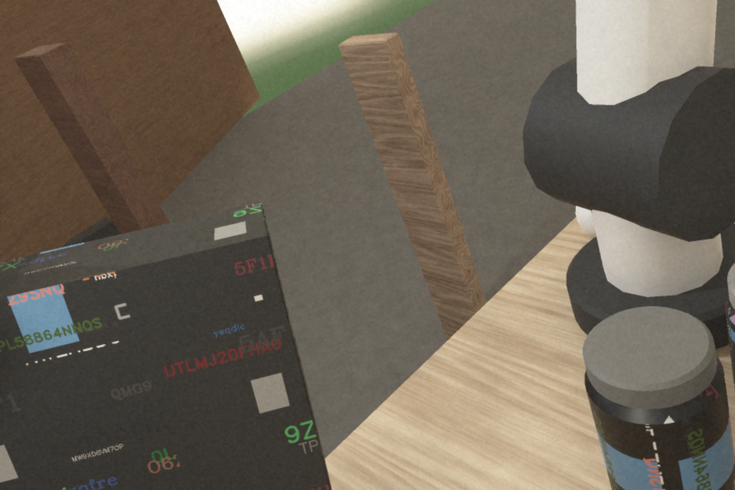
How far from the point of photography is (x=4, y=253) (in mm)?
3012

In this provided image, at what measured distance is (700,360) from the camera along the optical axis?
30.0cm

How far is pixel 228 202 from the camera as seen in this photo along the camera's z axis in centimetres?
367.3

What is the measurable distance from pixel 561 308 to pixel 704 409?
272 mm

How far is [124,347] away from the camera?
0.29 meters

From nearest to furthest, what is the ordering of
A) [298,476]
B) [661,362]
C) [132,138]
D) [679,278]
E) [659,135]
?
[661,362], [298,476], [659,135], [679,278], [132,138]

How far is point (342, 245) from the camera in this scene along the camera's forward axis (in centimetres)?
284.2

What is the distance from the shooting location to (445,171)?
10.145 feet

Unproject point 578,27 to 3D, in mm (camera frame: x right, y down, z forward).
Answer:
(135, -139, 447)

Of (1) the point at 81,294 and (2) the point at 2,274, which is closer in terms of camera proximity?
(1) the point at 81,294

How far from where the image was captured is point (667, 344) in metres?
0.32

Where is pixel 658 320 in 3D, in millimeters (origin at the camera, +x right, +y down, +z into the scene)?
(137, 36, 329)

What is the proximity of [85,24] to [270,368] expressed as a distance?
151.50 inches

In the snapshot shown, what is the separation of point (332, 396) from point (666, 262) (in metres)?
1.68

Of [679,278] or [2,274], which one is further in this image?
[679,278]

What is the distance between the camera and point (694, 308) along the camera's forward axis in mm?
473

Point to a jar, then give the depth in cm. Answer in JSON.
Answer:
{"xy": [659, 401], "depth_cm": 30.1}

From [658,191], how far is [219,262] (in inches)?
10.38
